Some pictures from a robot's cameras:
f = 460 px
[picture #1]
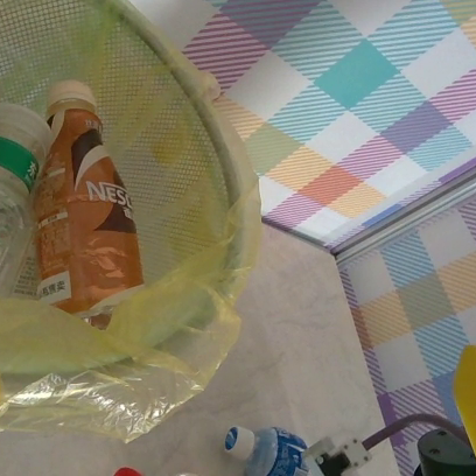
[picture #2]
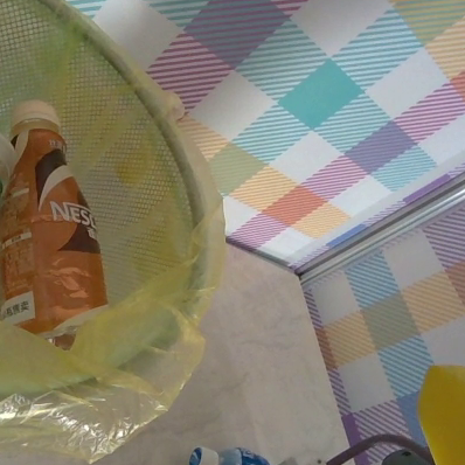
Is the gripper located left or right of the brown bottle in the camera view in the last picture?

right

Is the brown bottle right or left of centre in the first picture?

left

